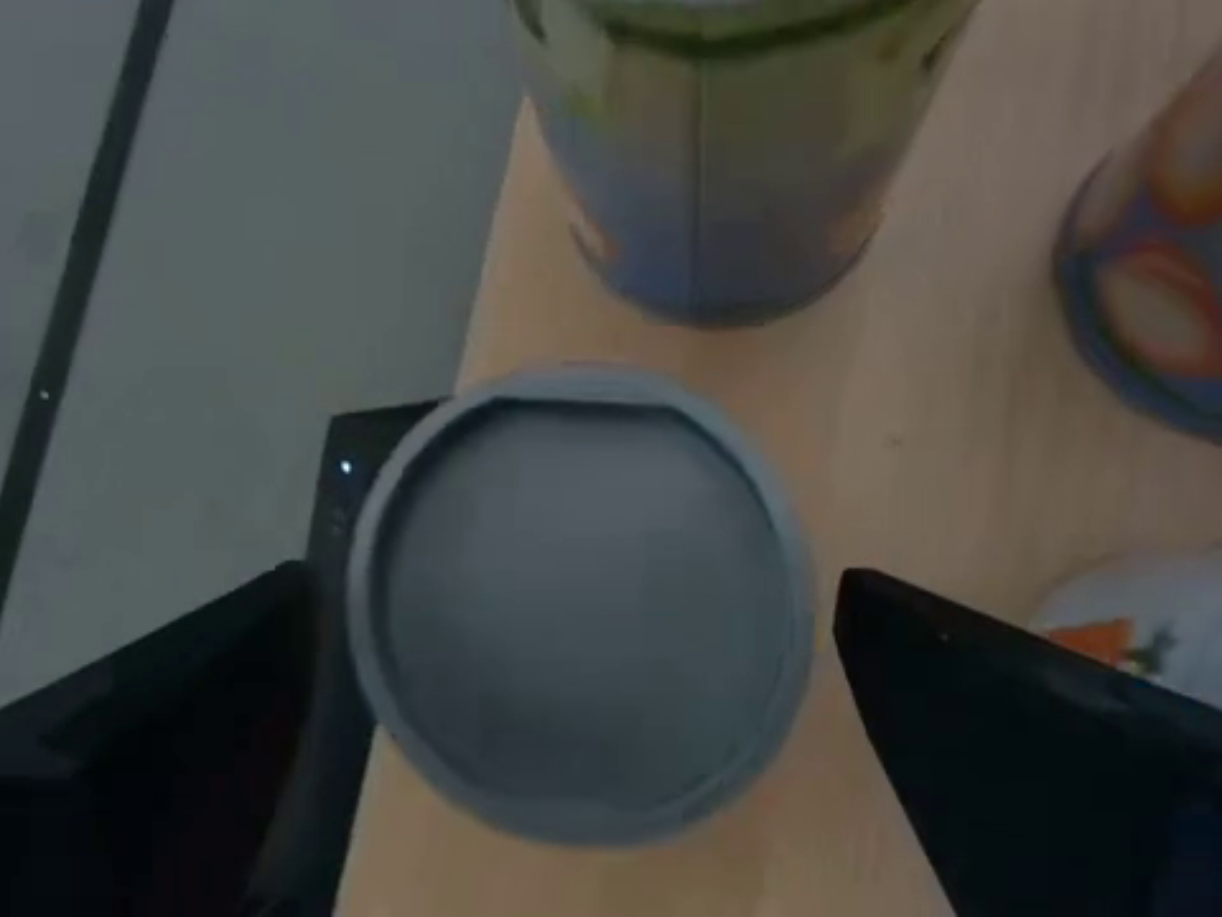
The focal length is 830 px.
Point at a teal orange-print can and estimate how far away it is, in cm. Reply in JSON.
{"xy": [1195, 243], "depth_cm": 11.9}
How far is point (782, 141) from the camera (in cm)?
9.9
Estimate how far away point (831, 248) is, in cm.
13.7
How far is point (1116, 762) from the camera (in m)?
0.065
